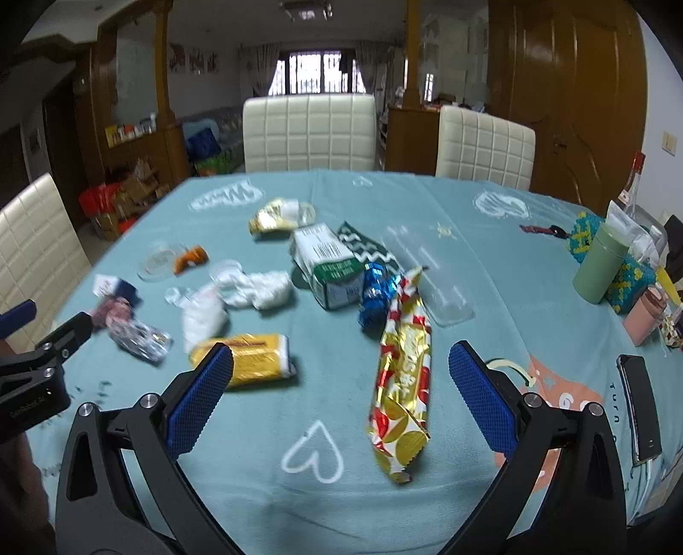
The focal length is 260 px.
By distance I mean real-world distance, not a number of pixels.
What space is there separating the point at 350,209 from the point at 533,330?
34.3 centimetres

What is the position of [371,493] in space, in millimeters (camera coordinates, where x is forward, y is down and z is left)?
(132, 150, -21)

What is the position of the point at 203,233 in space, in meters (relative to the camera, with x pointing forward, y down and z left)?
(0.389, -0.067, 0.227)

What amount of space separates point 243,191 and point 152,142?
2.083 metres

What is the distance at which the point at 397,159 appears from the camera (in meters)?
1.893

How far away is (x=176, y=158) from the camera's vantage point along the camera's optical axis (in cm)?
182.1

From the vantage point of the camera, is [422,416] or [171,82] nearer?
[422,416]

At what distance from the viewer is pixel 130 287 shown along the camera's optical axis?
247 millimetres

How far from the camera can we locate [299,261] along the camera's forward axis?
1.002 ft

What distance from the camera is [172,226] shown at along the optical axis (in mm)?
411

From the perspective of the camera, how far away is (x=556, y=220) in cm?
48.1

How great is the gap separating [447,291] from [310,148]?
63.8 cm

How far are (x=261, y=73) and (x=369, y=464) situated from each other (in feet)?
20.813

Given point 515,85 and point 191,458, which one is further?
point 515,85

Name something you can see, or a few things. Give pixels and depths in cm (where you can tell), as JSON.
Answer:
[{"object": "long gold-and-red wrapper", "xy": [404, 367], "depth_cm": 19.8}, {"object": "yellow packet", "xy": [250, 361], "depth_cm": 19.1}, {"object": "green cup", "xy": [600, 269]}]

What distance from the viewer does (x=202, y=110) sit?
10.804ft

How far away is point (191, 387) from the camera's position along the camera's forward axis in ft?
0.239

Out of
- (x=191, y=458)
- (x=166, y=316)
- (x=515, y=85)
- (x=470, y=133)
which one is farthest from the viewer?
(x=515, y=85)
